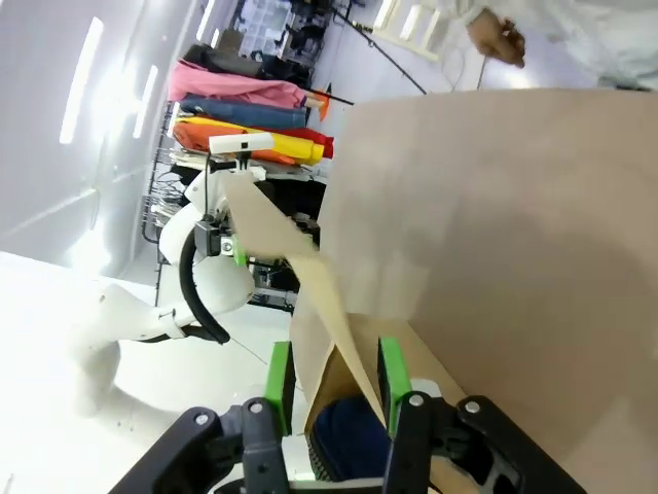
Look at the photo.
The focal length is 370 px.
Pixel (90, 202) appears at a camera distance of 347.8 centimetres.
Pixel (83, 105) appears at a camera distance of 264.0 centimetres.
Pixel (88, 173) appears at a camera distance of 324.3 centimetres.
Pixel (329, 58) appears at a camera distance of 510.8 centimetres.
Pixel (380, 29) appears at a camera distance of 207.6 centimetres.
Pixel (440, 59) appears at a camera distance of 208.6 centimetres.
